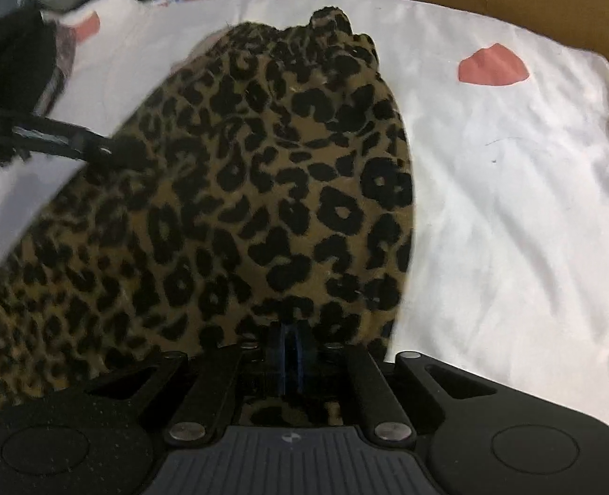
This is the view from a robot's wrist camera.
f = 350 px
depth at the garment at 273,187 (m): 0.180
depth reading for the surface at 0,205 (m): 0.281
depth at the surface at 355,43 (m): 0.202
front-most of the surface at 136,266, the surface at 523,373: surface at 523,373
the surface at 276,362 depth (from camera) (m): 0.095
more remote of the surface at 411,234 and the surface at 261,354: surface at 411,234
